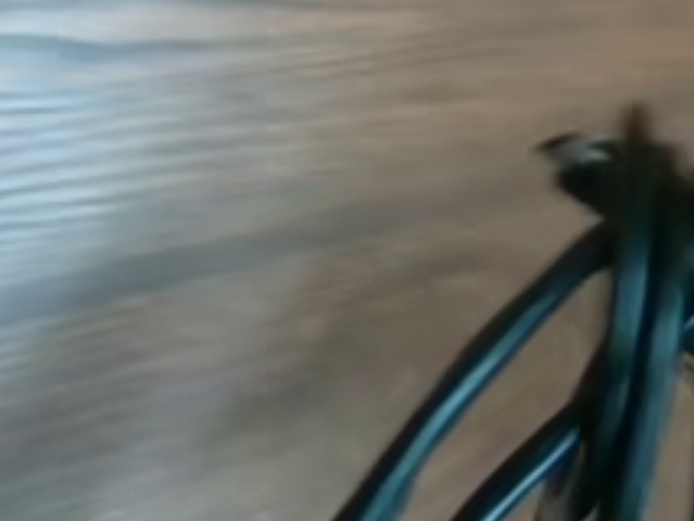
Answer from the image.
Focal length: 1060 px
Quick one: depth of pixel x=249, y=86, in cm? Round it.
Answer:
34 centimetres.
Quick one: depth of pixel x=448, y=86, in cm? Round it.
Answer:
37 centimetres.
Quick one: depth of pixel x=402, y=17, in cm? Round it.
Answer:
36 centimetres.
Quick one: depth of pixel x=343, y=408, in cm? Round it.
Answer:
35 centimetres.
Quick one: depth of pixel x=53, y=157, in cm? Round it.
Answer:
31 centimetres.
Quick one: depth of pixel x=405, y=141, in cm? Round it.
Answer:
36 centimetres.
